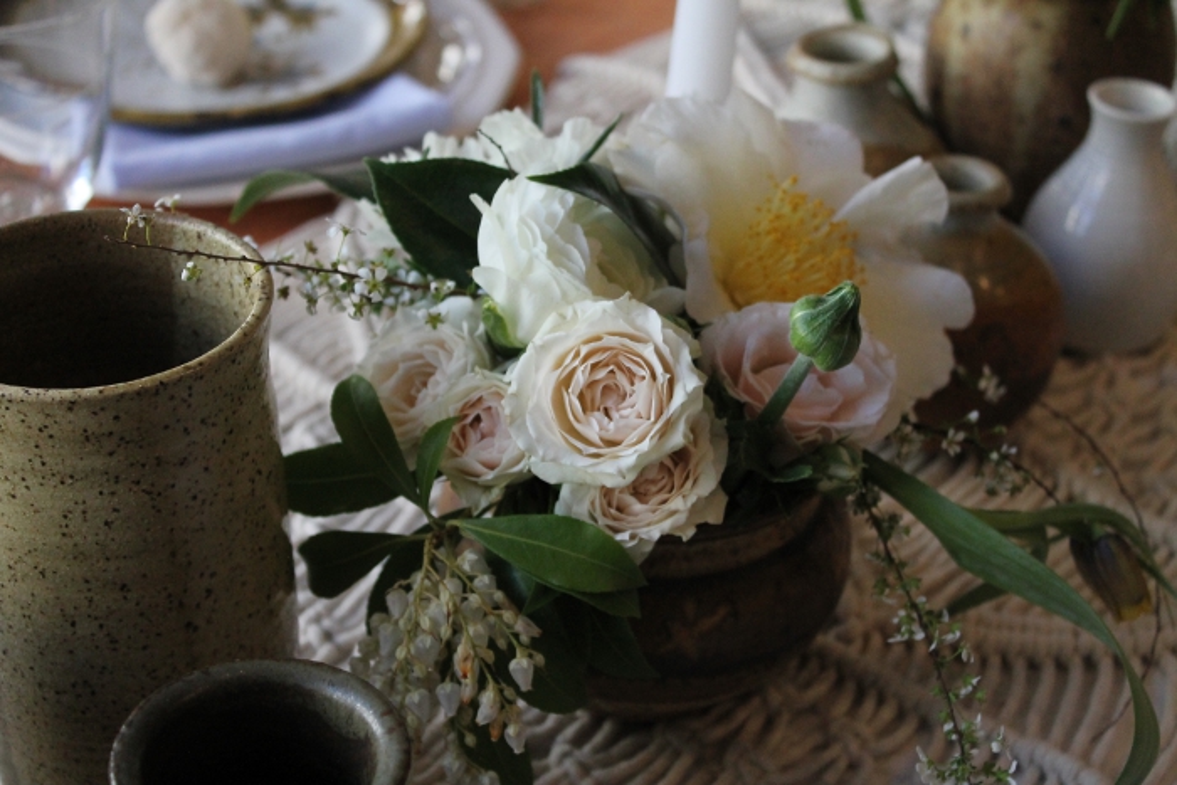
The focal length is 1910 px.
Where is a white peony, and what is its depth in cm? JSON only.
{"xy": [799, 224], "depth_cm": 70.3}
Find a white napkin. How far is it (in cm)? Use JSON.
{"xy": [274, 142], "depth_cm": 103.2}
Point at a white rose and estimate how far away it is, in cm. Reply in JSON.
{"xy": [555, 254], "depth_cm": 65.3}
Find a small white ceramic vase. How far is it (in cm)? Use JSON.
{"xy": [856, 93], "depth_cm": 92.1}
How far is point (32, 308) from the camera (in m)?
0.650
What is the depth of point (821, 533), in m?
0.707
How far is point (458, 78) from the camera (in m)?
1.154
